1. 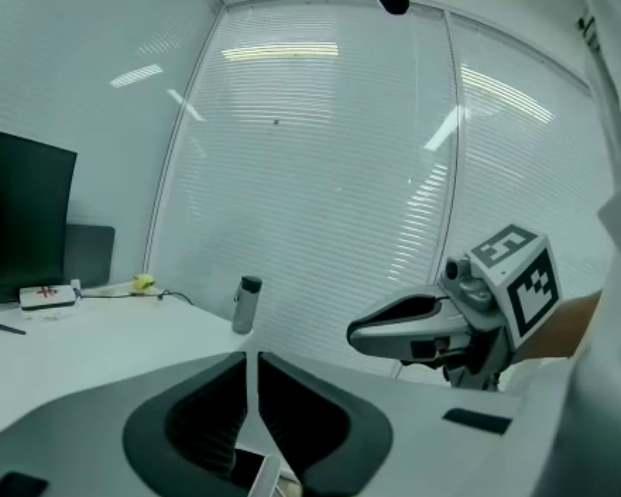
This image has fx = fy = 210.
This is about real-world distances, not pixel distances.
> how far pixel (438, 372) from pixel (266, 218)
89.2 cm.
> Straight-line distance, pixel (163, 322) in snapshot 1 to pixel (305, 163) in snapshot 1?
75.4 cm.
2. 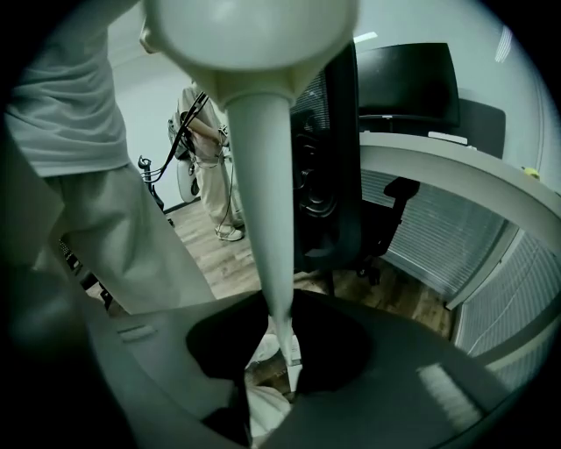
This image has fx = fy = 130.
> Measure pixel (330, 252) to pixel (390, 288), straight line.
64.8 cm.
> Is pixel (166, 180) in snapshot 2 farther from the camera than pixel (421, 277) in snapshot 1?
Yes.
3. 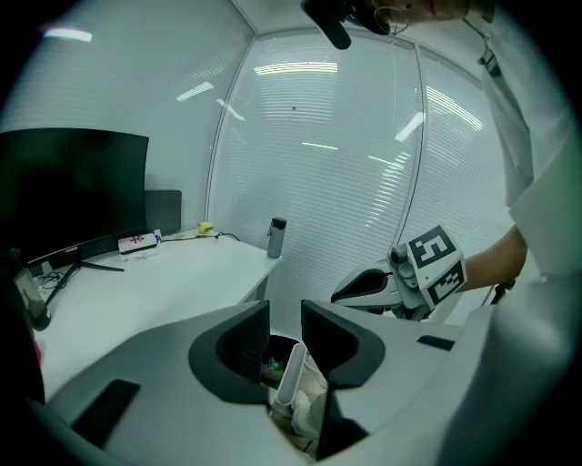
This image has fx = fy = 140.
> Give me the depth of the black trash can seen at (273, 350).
74.5 cm.
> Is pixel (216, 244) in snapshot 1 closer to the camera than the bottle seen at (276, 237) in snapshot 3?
No.
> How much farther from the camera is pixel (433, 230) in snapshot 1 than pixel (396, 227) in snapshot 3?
14.4 cm.
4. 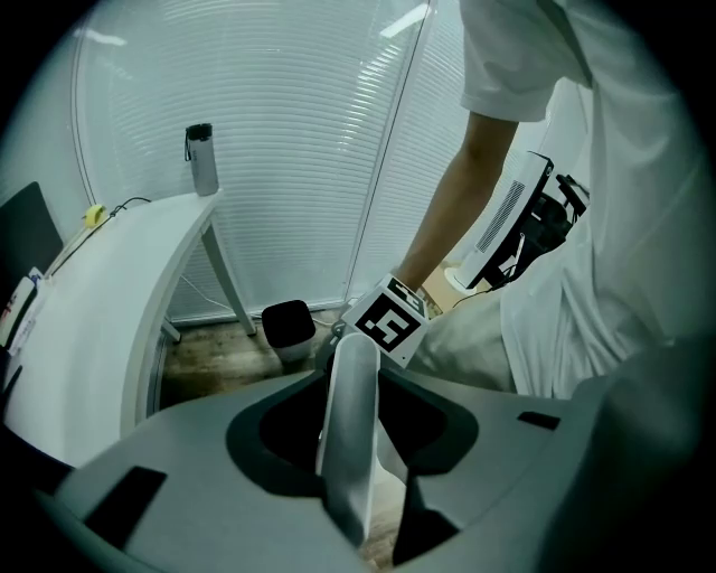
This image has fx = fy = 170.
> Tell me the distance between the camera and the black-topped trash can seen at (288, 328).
84.6 cm.
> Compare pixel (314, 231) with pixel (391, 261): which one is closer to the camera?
Pixel (314, 231).
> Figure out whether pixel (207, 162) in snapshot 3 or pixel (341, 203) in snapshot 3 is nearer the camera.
Pixel (341, 203) in snapshot 3.
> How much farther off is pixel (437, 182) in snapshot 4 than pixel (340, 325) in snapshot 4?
50.6 cm.
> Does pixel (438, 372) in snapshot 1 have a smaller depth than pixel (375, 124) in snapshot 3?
No.
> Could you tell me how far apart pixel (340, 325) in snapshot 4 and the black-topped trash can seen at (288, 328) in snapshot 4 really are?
73.8 cm.
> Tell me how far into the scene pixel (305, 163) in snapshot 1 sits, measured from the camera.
76.9 cm.
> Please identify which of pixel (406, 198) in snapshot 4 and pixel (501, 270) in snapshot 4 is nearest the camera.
Pixel (406, 198) in snapshot 4.
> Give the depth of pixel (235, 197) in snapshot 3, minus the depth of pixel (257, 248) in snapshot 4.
13.7 cm.
